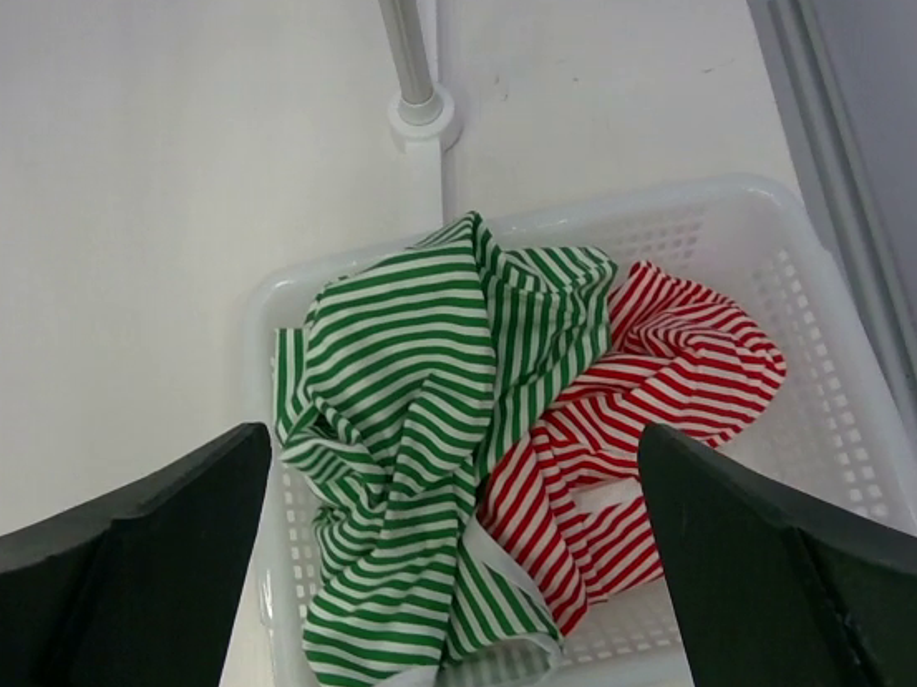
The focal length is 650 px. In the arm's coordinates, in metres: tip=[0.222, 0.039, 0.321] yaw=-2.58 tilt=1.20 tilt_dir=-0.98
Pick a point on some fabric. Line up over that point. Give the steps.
Fabric: at (690, 364)
Where the gripper would land: (486, 518)
Offset right in the picture: about 0.118 m
Offset up in the picture: about 0.082 m
Picture right, in the arm's axes = (cos(yaw), sin(yaw)) = (cos(-2.58), sin(-2.58)) = (-0.846, -0.533)
Picture up, in the arm's axes = (-sin(yaw), cos(yaw)) = (0.533, -0.846)
Move = offset right * picture right + offset up * picture up = 0.118 * (-0.846, -0.533) + 0.082 * (0.533, -0.846) = (-0.056, -0.132) m
Goal = tip + move = (0.222, 0.039) + (-0.056, -0.132) = (0.166, -0.093) m
Distance to move = sqrt((-0.056)^2 + (-0.132)^2) = 0.143 m
Lined up before moving (within 0.02 m)? 0.143 >= 0.02, so no
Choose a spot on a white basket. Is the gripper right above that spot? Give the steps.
White basket: at (735, 234)
Where the gripper would land: (486, 518)
Offset right in the picture: about 0.164 m
Offset up in the picture: about 0.176 m
Picture right, in the arm's axes = (cos(yaw), sin(yaw)) = (cos(-2.58), sin(-2.58)) = (-0.846, -0.533)
Picture up, in the arm's axes = (-sin(yaw), cos(yaw)) = (0.533, -0.846)
Move = offset right * picture right + offset up * picture up = 0.164 * (-0.846, -0.533) + 0.176 * (0.533, -0.846) = (-0.045, -0.236) m
Goal = tip + move = (0.222, 0.039) + (-0.045, -0.236) = (0.177, -0.197) m
Distance to move = sqrt((-0.045)^2 + (-0.236)^2) = 0.240 m
Lined up (within 0.02 m)? 0.240 >= 0.02, so no
